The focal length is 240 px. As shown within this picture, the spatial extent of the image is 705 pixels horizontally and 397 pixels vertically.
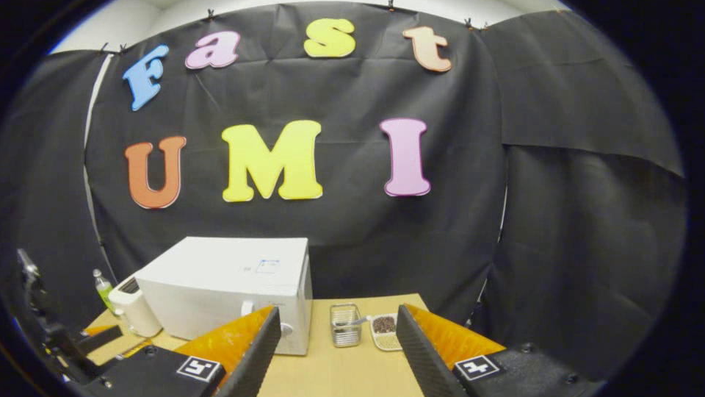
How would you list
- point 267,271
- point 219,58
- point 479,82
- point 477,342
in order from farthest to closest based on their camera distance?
point 479,82, point 219,58, point 267,271, point 477,342

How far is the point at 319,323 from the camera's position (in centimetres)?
57.8

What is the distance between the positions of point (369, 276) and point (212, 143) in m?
0.814

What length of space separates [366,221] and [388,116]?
43.4cm

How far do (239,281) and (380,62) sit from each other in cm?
91.8

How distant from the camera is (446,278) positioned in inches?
35.17

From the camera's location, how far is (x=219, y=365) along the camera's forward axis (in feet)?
0.176

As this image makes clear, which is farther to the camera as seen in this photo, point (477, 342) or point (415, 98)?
point (415, 98)

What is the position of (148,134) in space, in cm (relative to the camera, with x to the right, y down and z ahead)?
(-74.8, -30.5, 59.6)

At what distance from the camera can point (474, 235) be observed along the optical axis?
87.7 cm

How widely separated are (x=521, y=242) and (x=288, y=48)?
124.6cm

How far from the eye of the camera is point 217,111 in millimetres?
691

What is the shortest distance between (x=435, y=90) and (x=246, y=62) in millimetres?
720

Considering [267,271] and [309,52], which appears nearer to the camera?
[267,271]

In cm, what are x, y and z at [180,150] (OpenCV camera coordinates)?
(-61.2, -21.7, 66.3)

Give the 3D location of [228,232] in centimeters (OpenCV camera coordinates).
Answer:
(-45.4, 13.6, 76.7)

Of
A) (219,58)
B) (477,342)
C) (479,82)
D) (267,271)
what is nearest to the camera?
(477,342)

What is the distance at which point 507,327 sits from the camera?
71.8cm

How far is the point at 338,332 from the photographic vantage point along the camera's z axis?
0.503 meters

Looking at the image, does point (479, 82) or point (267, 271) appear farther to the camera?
point (479, 82)

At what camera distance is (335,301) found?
2.321 ft

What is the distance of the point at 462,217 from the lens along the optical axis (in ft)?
2.817

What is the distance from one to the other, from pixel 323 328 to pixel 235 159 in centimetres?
69.0
